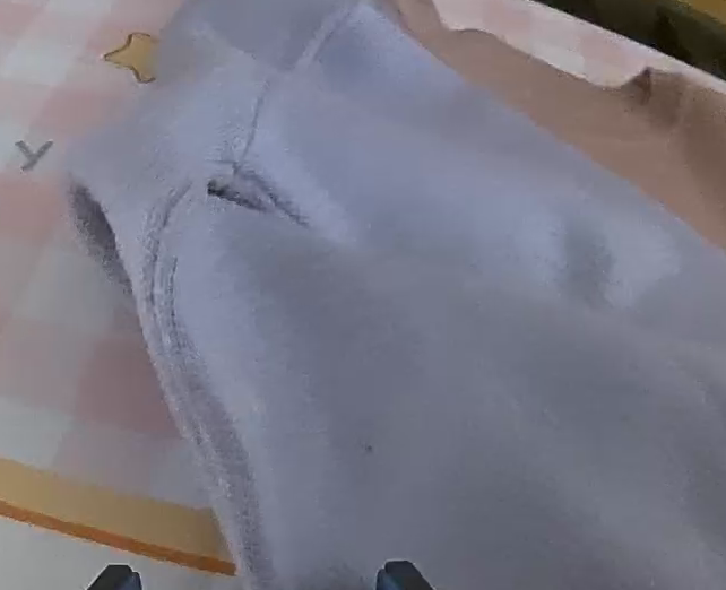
(1) What distance is the point at x=690, y=519 from the camera at (cm)?
Solution: 17.9 centimeters.
(2) I want the depth gap: how far behind the point at x=5, y=216 is the point at x=490, y=114 (cm)?
Solution: 5.7 centimeters.
(3) Say the depth of the point at x=648, y=227. [cm]
Solution: 27.7 centimeters.
(4) Estimate the camera's range to the point at x=347, y=223. [cm]
Solution: 23.6 centimeters.
(5) How far does the camera sit from the point at x=165, y=298 (cm)?
Solution: 18.0 centimeters.
(6) How far off is the point at x=648, y=227 from the point at x=5, y=216 (cm)?
Solution: 20.7 centimeters.
(7) Find the distance between the point at x=473, y=414 and the camera. [cm]
Solution: 18.2 centimeters.
